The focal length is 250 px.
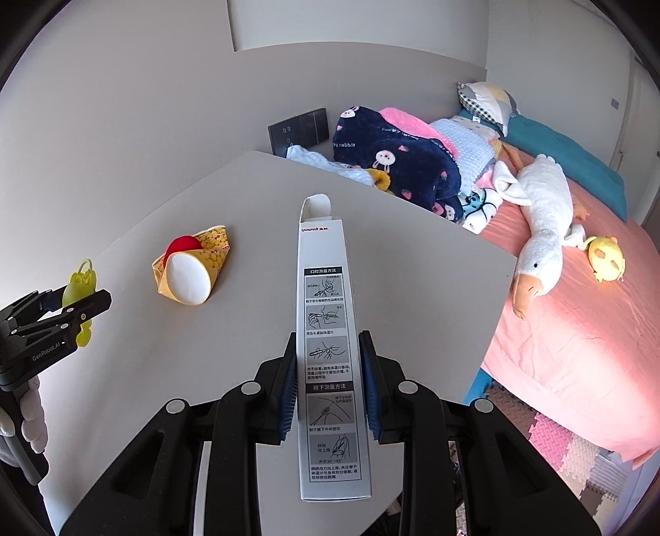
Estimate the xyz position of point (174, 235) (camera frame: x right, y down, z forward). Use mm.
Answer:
(-217, -59, 302)

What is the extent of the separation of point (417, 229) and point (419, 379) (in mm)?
169

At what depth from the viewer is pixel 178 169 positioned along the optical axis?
1.158ft

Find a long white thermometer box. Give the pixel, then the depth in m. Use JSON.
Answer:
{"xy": [328, 351], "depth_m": 0.103}

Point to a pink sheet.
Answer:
[578, 330]

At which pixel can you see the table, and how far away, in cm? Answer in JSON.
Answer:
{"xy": [413, 268], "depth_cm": 23.9}

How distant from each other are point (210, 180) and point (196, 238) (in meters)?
0.214

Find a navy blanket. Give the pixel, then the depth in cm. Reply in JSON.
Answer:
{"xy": [392, 161], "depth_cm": 45.1}

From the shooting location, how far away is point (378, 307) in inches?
8.50

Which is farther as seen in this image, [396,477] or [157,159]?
[157,159]

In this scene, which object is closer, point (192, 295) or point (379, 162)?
point (192, 295)

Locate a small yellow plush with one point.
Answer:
(604, 258)

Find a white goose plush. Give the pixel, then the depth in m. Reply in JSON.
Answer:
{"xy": [536, 239], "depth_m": 0.527}

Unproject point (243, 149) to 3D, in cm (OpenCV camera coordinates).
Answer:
(-17.3, -25.5, 43.5)

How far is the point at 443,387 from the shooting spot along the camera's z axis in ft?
0.550

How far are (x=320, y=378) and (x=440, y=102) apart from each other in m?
1.435

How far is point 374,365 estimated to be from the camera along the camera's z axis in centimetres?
9.0

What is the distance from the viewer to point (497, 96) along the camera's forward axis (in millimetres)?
1048

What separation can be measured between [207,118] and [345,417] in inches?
18.54

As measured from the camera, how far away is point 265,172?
383 mm

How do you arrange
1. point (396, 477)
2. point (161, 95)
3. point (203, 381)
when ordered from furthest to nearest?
point (161, 95)
point (203, 381)
point (396, 477)

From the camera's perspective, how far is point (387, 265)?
0.800ft

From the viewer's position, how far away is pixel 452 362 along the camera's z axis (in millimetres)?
179
